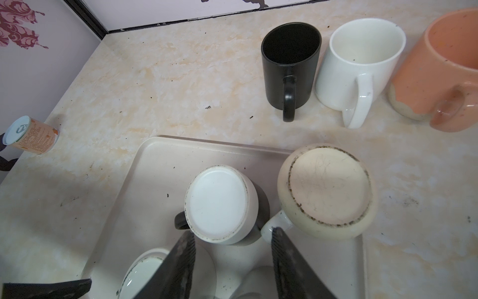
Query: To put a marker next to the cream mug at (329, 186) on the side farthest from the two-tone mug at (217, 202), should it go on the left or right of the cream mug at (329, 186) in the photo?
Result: Right
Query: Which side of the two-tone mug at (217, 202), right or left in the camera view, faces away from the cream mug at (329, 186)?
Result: Left
